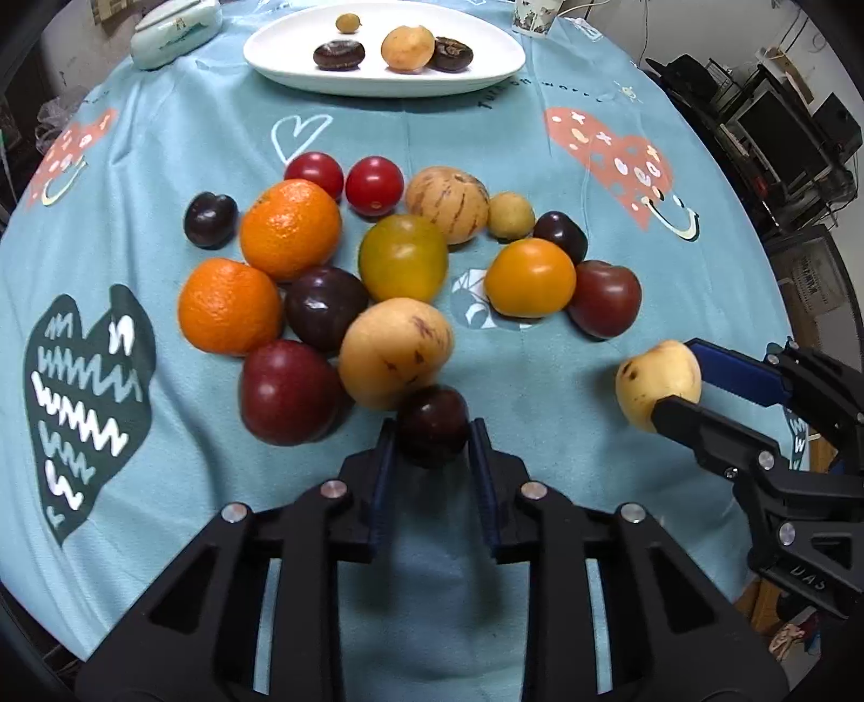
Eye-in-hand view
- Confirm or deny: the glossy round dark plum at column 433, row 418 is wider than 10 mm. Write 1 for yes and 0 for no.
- 1
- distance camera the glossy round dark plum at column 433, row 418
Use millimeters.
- Roughly 109 mm.
